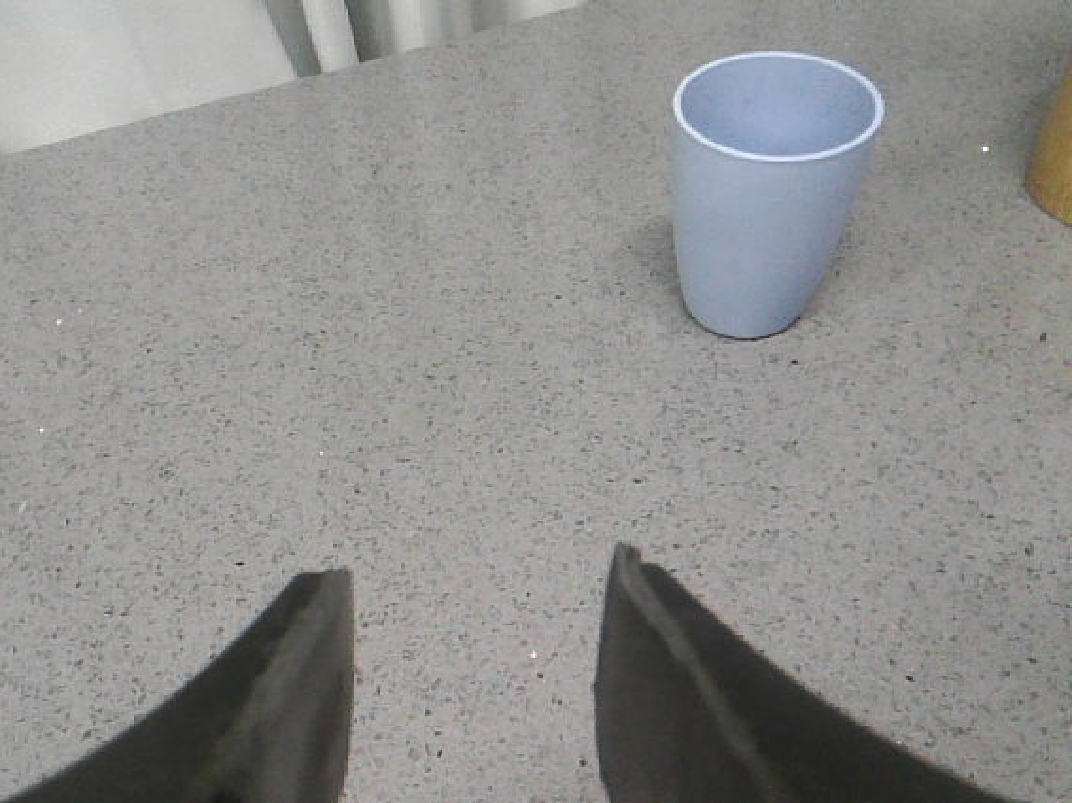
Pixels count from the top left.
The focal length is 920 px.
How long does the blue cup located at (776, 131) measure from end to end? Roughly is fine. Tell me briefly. 12cm end to end.
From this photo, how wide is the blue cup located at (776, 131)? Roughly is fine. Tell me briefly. I'd estimate 7cm.
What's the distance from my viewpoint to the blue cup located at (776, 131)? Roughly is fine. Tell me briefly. It's roughly 41cm from the lens.
